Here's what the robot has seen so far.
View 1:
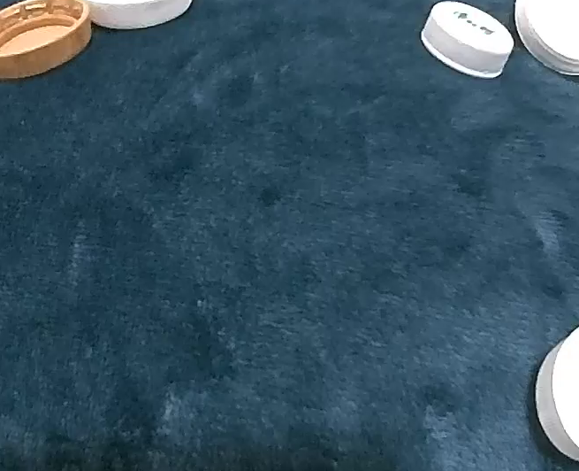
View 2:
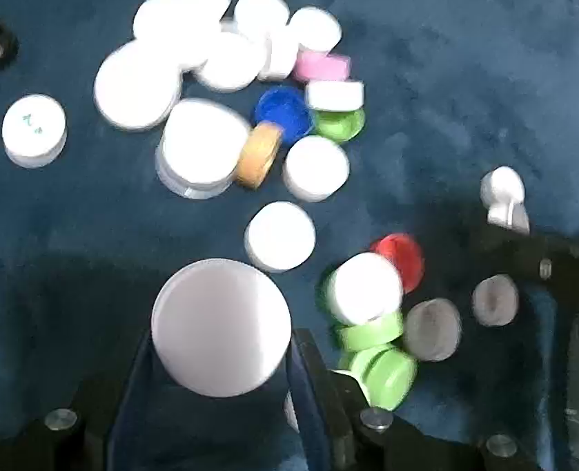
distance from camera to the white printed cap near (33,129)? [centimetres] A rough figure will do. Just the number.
15
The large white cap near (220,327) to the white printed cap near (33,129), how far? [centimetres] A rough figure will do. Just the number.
12
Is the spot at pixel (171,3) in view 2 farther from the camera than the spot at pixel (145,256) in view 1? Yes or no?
Yes
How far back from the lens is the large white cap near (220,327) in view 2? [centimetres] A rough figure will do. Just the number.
11
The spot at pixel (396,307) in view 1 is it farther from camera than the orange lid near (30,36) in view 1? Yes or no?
No
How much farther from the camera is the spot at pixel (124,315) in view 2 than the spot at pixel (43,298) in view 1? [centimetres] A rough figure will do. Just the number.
6
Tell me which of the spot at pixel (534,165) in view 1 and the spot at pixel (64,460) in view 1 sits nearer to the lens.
spot at pixel (64,460) in view 1
